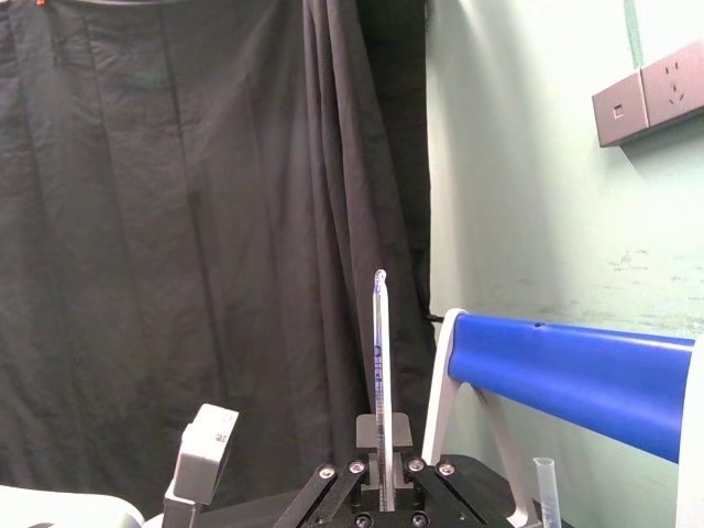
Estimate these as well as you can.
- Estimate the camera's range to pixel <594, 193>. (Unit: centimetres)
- Around 75.6 centimetres.
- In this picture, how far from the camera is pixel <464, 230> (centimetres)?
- Estimated at 118.8 centimetres.
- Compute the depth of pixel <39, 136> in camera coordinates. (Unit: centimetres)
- The camera is 111.8 centimetres from pixel <39, 136>.
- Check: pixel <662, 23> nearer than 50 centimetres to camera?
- No
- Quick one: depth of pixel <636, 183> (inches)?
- Somewhere near 26.7 inches.
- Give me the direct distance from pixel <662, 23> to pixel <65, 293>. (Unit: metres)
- It's about 1.347 metres.
